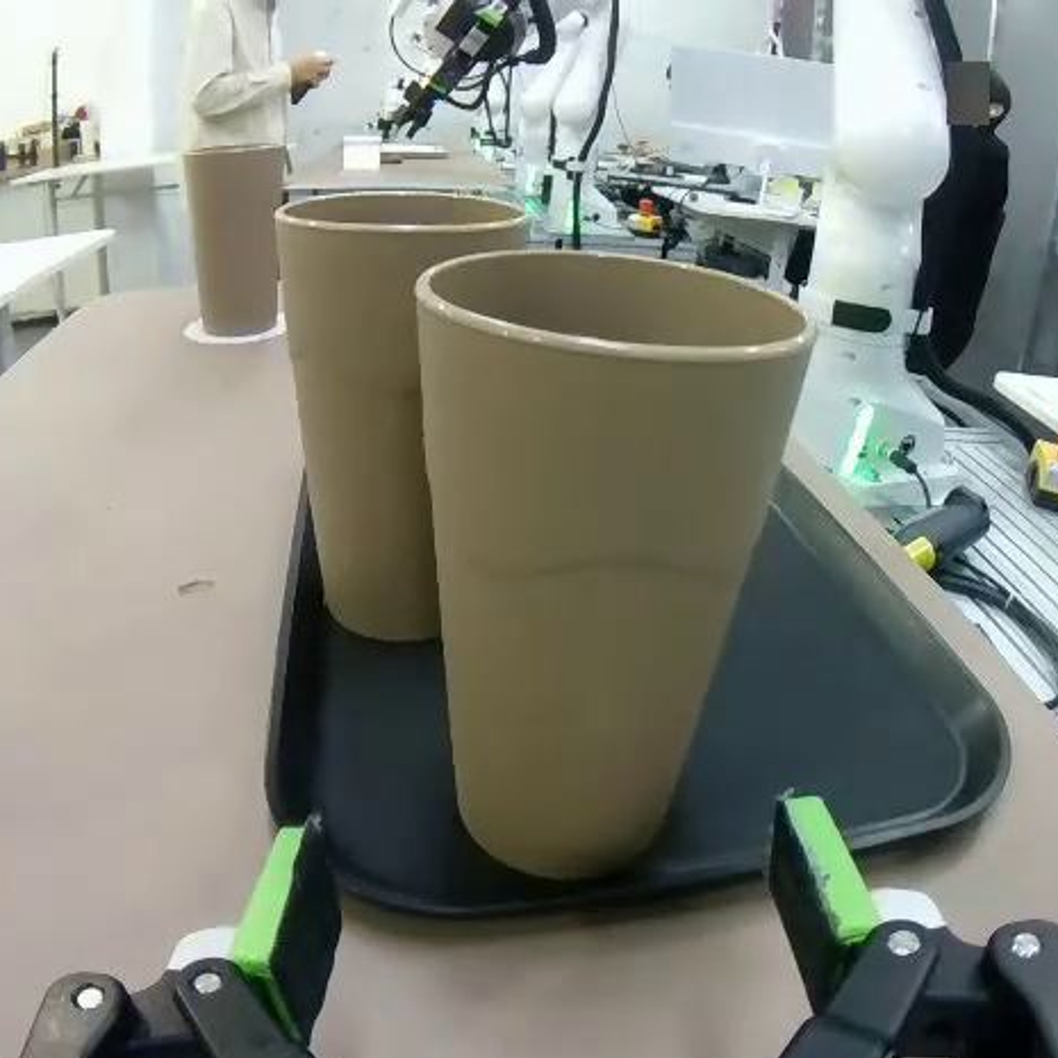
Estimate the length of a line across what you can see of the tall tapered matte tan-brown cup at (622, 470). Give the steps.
Physical size ≈ 16.5 cm
Edges: (611, 258), (643, 848)
Size in pixels = √((643 - 611)² + (848 - 258)²) = 591 px
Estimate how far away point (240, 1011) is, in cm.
8.4
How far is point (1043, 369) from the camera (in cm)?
310.8
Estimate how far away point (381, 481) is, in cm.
26.9
